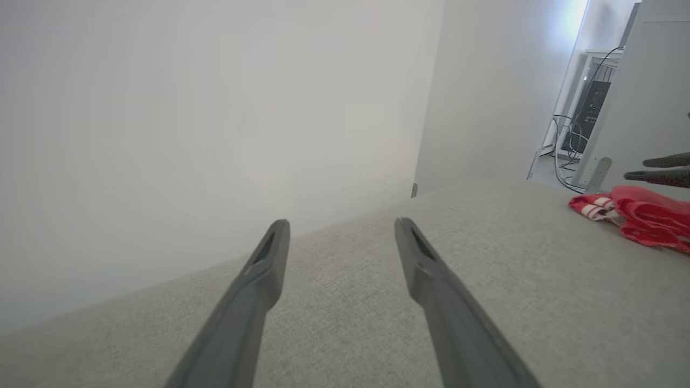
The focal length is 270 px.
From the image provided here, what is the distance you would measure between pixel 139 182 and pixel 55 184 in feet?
0.251

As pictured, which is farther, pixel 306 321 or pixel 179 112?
pixel 179 112

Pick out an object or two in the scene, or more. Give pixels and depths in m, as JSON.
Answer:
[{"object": "plain white wall", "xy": [215, 108], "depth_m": 0.344}]

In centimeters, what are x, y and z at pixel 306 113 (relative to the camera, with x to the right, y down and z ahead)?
(-5.7, -11.4, 42.6)

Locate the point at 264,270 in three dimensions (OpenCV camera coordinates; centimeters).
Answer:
(-2.3, 2.6, 7.9)

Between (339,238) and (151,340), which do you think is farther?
(339,238)

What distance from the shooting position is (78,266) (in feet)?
0.999

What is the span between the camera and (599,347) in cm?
17.1

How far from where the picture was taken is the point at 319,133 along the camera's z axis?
45.3 centimetres

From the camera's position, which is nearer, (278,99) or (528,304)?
(528,304)

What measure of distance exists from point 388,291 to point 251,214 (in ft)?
0.913

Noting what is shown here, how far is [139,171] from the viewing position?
0.315 m

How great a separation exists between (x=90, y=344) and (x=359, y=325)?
0.191 meters

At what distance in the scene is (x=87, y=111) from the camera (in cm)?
26.8

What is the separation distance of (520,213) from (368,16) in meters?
0.382

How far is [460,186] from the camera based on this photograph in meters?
0.450

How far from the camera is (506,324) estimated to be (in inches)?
7.41

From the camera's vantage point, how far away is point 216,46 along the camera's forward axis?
31.7 cm
